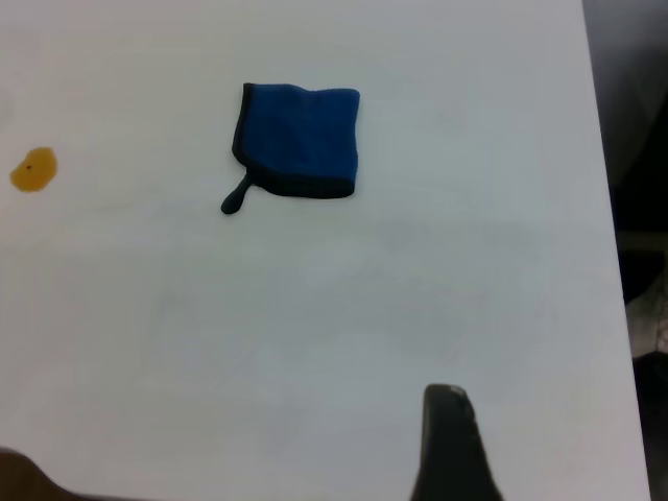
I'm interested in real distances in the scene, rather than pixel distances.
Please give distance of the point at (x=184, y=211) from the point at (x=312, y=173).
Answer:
It's about 11.7 centimeters.
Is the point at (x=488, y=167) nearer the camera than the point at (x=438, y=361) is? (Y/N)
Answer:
N.
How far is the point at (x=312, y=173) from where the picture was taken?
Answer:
Close to 56.3 centimeters.
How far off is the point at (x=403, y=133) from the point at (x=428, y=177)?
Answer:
About 5.6 centimeters apart.
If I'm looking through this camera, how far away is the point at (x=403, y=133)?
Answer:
Looks like 59.9 centimeters.
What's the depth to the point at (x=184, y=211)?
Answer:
Roughly 55.4 centimeters.
